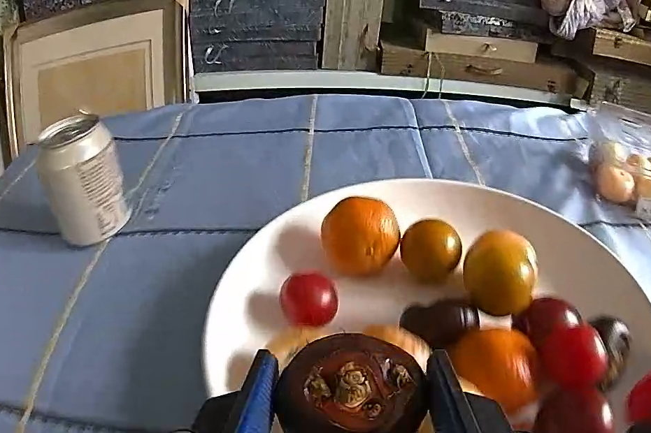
Q: After exchanging the positions of the bigger pale orange fruit at (360,235) and the small round brown fruit at (352,395), would the camera see the small round brown fruit at (352,395) as the nearer of the two?
A: no
Q: Does the drink can at (77,162) come before or after the image centre in a right-to-left scan?
A: after
Q: If the bigger pale orange fruit at (360,235) slid into the drink can at (77,162), which way would the drink can at (77,162) get knocked from the camera's view, right or left?
A: left
Q: If a second camera were placed far out along the first camera's view direction, facing back at it, which object would it see as more distant, the small round brown fruit at (352,395) or the drink can at (77,162)?
A: the small round brown fruit
